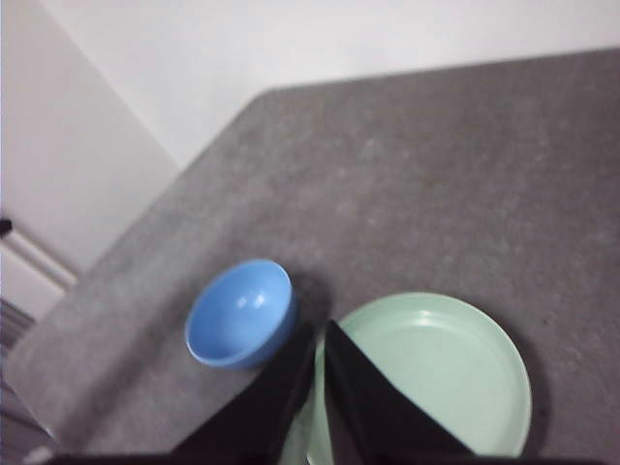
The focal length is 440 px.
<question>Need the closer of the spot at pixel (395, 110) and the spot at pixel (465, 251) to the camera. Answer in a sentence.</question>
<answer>The spot at pixel (465, 251) is closer.</answer>
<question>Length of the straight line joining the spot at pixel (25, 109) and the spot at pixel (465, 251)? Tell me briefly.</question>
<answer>Around 1265 mm.</answer>
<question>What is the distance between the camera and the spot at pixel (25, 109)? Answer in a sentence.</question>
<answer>The spot at pixel (25, 109) sits about 1210 mm away.</answer>
